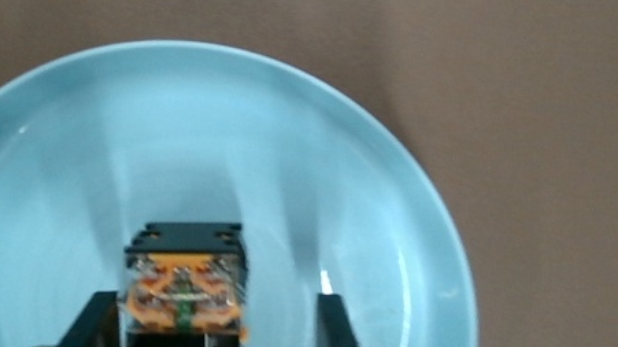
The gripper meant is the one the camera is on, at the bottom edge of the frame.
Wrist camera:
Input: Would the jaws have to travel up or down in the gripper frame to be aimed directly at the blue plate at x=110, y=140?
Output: Up.
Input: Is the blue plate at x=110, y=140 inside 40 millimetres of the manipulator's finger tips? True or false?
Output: False.
